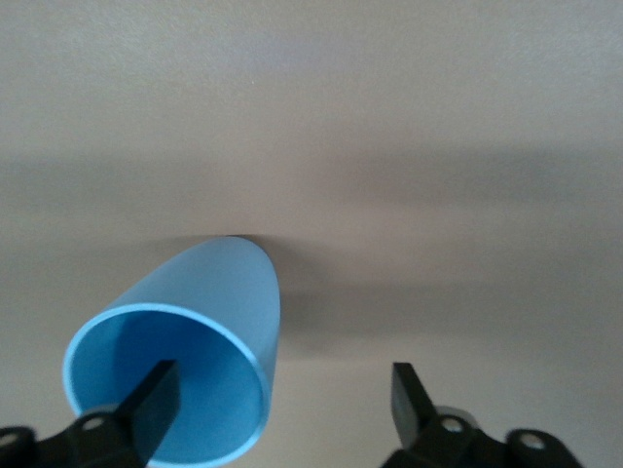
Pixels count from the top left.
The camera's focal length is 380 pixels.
- What translation, sideways and vertical only, points the jaws at the greyer blue cup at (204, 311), in inches?
- left by 1.1 inches / up by 1.4 inches
- In this picture, how far from the camera is the greyer blue cup, in inches?
- roughly 5.2 inches
